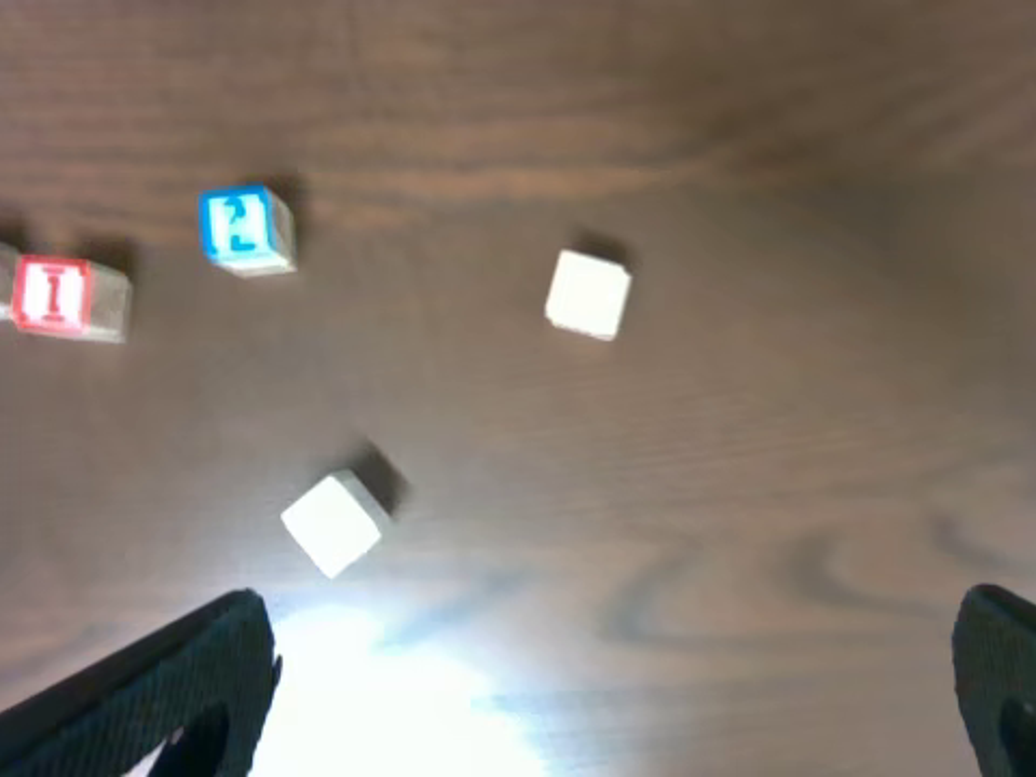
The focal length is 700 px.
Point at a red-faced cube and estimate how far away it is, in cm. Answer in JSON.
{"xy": [70, 290], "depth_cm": 30.4}
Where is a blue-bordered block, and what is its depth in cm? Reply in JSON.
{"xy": [247, 216], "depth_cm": 31.0}
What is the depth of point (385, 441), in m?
0.34
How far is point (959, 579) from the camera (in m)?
0.36
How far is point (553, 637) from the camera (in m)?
0.34
